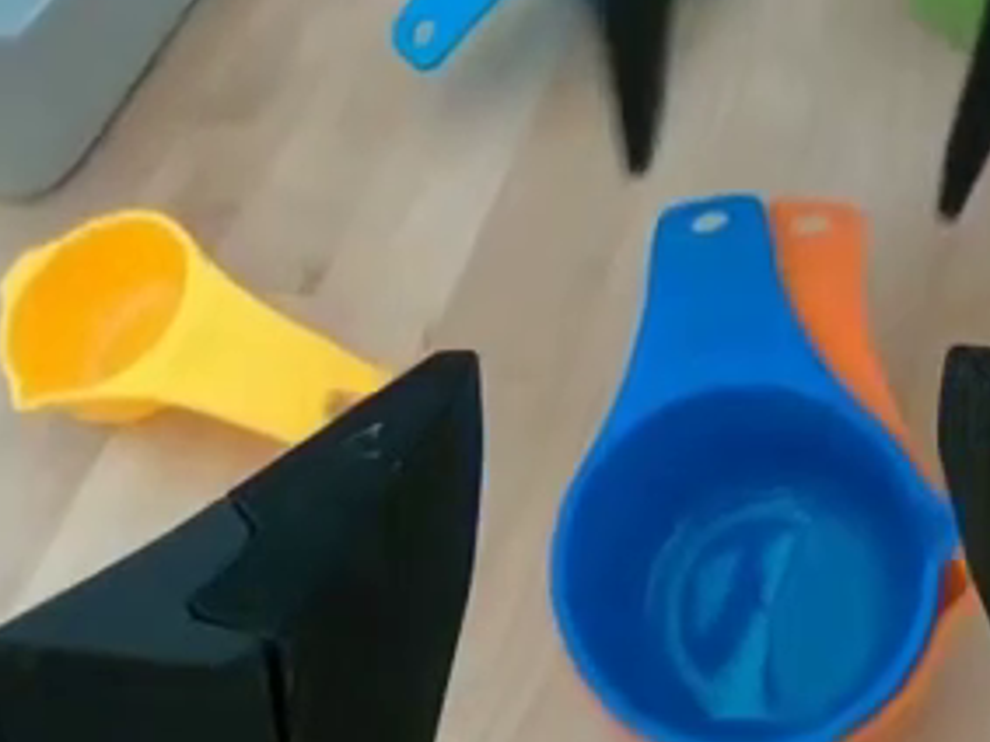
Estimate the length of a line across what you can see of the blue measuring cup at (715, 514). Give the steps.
Real size: about 7.7 cm
Edge pixels: (556, 613), (872, 418)
Size in the image = sqrt((872 - 556)^2 + (613 - 418)^2) = 371 px
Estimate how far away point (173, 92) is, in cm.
43.8
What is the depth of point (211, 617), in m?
0.060
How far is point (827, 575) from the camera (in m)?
0.254
